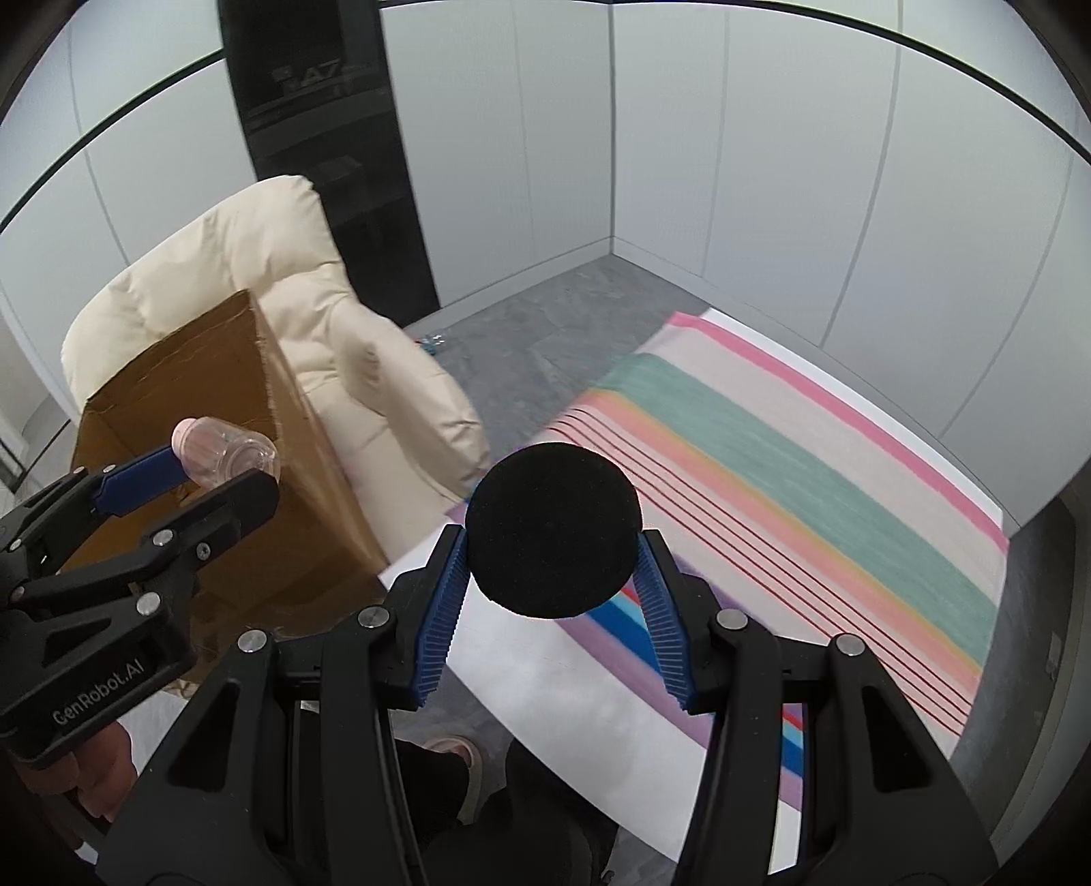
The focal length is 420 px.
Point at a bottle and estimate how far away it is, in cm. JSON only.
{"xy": [213, 450], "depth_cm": 11.8}
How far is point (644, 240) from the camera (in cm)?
141.6
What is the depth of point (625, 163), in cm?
125.7
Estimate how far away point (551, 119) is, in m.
1.043
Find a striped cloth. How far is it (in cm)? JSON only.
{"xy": [819, 521], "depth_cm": 34.4}
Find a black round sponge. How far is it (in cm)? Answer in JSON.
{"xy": [554, 521], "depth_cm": 11.6}
